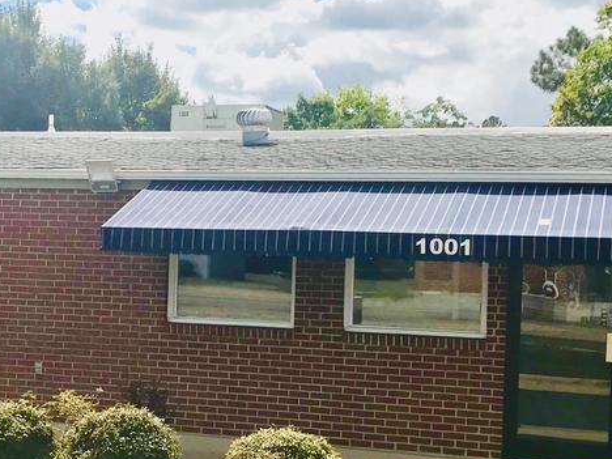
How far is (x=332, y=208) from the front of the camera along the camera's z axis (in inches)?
440

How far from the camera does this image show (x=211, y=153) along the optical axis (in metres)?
13.9

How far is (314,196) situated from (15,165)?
393 cm

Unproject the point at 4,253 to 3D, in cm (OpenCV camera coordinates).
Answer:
(-349, 27, 1268)

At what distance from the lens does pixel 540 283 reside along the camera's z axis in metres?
11.2

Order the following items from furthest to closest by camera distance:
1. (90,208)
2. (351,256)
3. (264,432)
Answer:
(90,208)
(351,256)
(264,432)

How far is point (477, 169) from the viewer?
37.8 feet

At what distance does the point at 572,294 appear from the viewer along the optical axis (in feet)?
36.3

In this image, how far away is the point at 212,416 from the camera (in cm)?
1185

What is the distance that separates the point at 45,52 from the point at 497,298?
162 ft

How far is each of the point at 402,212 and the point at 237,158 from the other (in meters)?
3.13

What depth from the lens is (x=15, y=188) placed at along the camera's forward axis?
41.7ft

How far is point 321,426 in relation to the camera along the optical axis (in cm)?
1154

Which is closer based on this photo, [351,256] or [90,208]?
[351,256]

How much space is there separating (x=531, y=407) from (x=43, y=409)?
480 cm

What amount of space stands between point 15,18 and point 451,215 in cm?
5104

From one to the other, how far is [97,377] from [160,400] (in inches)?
33.7

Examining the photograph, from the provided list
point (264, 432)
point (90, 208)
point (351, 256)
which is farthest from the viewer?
point (90, 208)

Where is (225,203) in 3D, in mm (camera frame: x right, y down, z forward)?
(-842, -270, 11569)

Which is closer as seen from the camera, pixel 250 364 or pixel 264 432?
pixel 264 432

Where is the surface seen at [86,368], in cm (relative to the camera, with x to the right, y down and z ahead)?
(-247, 156, 1230)

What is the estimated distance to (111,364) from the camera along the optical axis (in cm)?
1223
